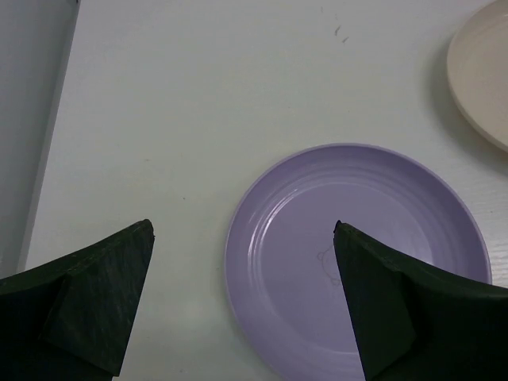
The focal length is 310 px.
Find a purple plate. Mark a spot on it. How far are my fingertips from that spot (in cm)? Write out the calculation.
Where the fingertips would meet: pixel (242, 229), depth ~ 14.9 cm
Purple plate: pixel (282, 278), depth ~ 26.0 cm
Ahead = object depth - fingertip depth = 26.0 - 14.9 = 11.1 cm
Right of the fingertips ~ 2.8 cm
Down from the fingertips ~ 5.4 cm
Straight-line distance = sqrt(ahead**2 + right**2 + down**2) = sqrt(11.1**2 + 2.8**2 + 5.4**2) = 12.7 cm
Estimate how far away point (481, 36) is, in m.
0.310
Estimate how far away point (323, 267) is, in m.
0.257
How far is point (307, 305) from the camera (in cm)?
25.0
